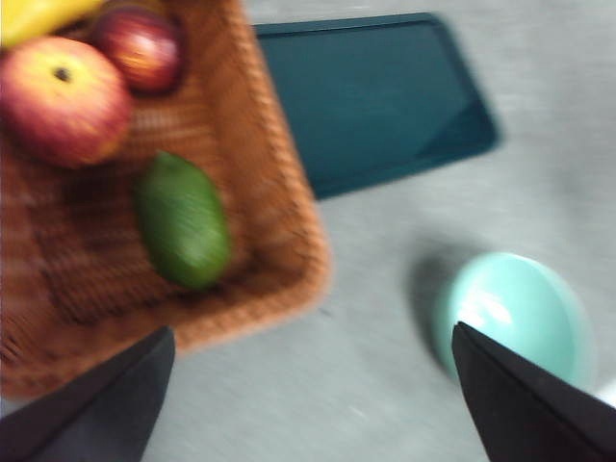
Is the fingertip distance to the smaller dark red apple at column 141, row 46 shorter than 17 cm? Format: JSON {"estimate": false}
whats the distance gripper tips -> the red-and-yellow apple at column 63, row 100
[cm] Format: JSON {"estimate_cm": 20.5}
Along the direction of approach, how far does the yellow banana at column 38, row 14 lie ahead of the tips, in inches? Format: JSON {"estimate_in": 7.7}
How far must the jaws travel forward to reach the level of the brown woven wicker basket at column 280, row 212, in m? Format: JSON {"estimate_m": 0.177}
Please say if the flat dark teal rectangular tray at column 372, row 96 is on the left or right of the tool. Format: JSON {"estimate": "right"}
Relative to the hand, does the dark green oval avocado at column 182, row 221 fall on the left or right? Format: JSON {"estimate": "left"}
